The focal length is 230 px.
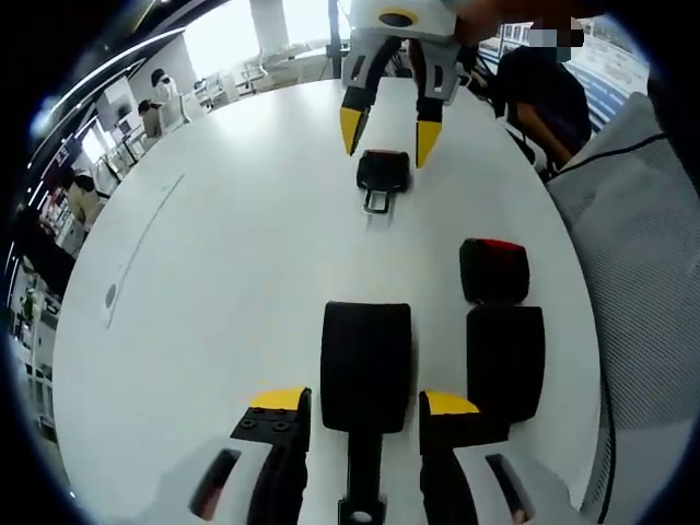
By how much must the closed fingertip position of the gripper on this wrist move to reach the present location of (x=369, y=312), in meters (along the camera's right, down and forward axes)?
(0.001, -0.041, 0.004)

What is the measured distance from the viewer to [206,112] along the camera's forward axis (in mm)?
2020

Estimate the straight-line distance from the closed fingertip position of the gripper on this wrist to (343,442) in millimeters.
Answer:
44

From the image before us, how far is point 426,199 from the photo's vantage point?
7.75 inches

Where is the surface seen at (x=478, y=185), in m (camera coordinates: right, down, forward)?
(0.122, -0.096, 0.205)

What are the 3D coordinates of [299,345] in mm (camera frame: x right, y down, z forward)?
(-41, 44, 144)

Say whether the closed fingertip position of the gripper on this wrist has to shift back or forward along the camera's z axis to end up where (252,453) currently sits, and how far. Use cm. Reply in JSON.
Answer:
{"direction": "back", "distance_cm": 6.8}

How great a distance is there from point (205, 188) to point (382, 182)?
22.7cm

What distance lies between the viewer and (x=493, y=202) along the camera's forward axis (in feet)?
0.64

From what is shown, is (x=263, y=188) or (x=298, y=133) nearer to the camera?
(x=263, y=188)

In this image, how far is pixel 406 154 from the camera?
0.20 meters

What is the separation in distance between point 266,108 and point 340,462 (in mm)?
567

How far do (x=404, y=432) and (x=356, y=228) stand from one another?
15.3cm

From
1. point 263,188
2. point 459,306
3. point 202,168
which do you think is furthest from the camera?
point 202,168

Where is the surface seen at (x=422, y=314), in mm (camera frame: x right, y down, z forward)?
(41, 24, 150)

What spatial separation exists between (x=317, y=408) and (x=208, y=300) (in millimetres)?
122

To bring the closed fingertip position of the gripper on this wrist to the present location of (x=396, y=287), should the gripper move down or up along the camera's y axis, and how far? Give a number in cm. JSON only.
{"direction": "up", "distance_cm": 5.2}

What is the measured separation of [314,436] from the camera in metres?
0.12

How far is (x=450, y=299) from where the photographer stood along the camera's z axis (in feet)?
0.50

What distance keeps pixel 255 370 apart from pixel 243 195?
0.594 feet

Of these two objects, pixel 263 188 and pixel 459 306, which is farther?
pixel 263 188

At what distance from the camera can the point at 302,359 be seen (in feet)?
0.46

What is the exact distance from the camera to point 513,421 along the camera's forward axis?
94 mm

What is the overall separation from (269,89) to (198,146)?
10.420 feet

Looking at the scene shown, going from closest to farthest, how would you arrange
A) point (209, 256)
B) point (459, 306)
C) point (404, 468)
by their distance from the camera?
1. point (404, 468)
2. point (459, 306)
3. point (209, 256)

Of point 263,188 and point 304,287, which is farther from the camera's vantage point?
point 263,188

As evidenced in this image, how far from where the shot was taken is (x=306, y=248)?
0.18 meters
